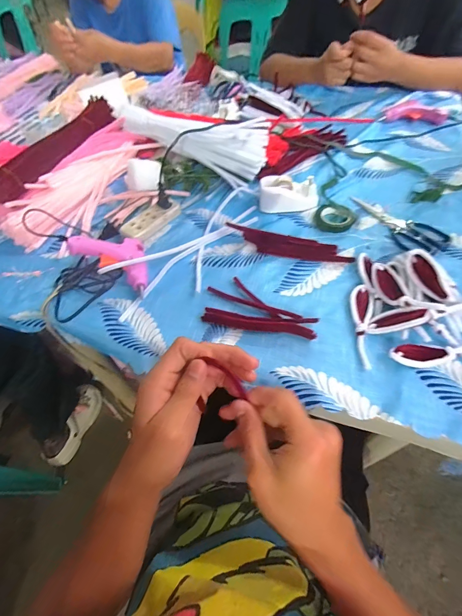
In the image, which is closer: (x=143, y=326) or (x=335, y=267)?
(x=143, y=326)

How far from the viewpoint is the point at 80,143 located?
593 millimetres

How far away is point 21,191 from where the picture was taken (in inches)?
20.67

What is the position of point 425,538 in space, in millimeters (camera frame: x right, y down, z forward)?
(534, 634, 854)

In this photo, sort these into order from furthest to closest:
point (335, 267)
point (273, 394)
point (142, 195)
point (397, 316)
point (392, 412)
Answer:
point (142, 195) → point (335, 267) → point (397, 316) → point (392, 412) → point (273, 394)

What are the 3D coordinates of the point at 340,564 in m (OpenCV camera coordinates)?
(0.085, 0.198, 0.240)

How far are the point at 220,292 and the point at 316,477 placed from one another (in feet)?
0.899

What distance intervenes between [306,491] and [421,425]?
170 mm

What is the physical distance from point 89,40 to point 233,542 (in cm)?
122.5

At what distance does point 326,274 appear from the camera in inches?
18.03

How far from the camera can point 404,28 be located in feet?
2.703

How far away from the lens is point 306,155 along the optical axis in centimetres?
64.4

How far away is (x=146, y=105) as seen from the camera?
67.2 centimetres

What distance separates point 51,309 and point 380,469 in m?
0.957

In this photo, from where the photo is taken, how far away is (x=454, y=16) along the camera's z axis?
785mm

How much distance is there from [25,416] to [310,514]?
1.264 m

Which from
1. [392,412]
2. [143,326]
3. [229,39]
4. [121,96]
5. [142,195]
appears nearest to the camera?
[392,412]

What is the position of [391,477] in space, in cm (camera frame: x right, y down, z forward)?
(46.6, 49.3, 90.5)

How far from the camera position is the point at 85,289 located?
0.462 meters

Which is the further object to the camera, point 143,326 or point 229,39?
point 229,39

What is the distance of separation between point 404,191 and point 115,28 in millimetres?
1174

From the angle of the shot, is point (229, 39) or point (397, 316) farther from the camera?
point (229, 39)

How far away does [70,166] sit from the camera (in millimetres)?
563
